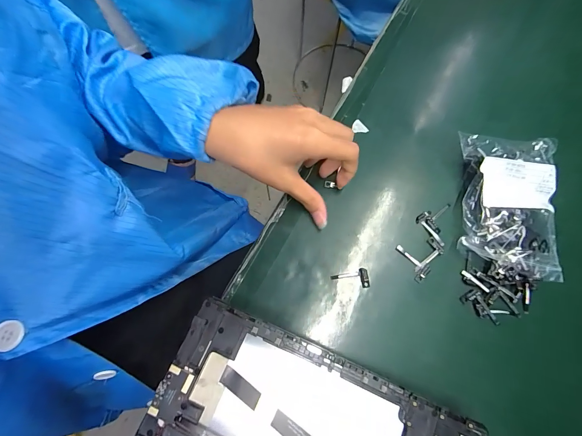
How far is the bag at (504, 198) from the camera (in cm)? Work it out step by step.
Opposite edges: (533, 140), (533, 281)
Real size ≈ 13.4 cm
Size in pixels = 281 - 140 = 141 px
Focal length ≈ 300 px
Depth = focal length · real size / size in pixels = 300 · 13.4 / 141 = 28.5 cm
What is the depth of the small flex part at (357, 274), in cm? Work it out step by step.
Opposite edges: (330, 276), (369, 287)
Real size ≈ 3.9 cm
Size in pixels = √((369 - 330)² + (287 - 276)²) = 41 px
Depth = focal length · real size / size in pixels = 300 · 3.9 / 41 = 28.5 cm
